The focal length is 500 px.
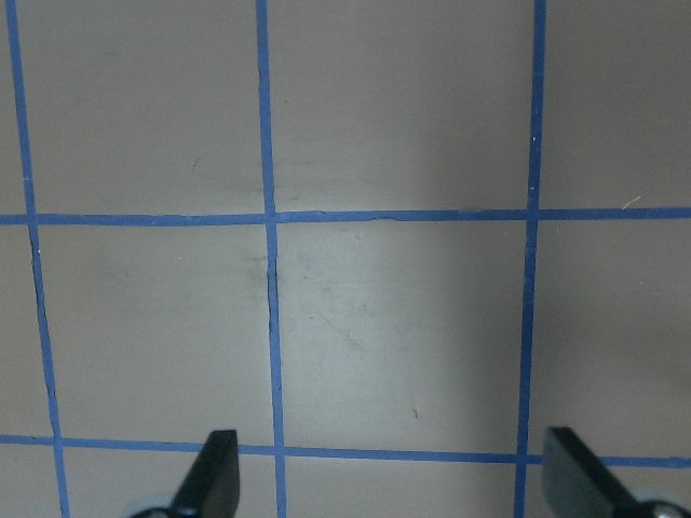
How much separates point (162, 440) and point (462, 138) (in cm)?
42.6

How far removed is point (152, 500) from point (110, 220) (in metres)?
0.300

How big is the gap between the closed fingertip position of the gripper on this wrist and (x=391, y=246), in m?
0.315

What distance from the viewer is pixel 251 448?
51.2 cm

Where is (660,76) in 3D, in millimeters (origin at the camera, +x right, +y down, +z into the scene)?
(264, -155, 423)

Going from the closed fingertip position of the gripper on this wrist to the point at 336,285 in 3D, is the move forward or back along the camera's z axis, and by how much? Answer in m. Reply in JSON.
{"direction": "forward", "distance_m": 0.317}

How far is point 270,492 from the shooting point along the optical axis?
51.9cm

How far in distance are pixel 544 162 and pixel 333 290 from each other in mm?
225

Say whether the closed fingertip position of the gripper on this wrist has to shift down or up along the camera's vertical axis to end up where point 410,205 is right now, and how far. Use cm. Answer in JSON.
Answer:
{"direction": "up", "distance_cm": 10.7}

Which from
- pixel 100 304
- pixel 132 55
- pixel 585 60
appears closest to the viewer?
pixel 585 60

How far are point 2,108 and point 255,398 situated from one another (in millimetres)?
375

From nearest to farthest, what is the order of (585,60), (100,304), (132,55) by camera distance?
(585,60) < (132,55) < (100,304)

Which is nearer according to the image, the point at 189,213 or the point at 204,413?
the point at 189,213

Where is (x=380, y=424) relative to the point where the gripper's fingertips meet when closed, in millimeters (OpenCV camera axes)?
(18, 107, 335)

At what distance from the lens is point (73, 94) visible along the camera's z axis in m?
0.471

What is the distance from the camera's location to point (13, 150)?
485mm

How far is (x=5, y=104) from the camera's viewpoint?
0.479 m

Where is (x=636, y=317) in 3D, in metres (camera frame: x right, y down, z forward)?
(0.262, 0.055, 0.457)

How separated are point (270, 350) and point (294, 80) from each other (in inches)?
10.12

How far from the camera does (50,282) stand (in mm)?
503

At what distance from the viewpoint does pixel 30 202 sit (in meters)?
0.492

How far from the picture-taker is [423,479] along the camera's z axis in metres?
0.500

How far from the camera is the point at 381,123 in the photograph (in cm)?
45.0

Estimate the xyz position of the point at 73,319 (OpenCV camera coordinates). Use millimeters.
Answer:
(-281, 63, 508)

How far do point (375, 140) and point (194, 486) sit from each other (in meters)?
0.378

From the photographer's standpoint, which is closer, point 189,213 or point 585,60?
point 585,60

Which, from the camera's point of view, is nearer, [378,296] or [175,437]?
[378,296]
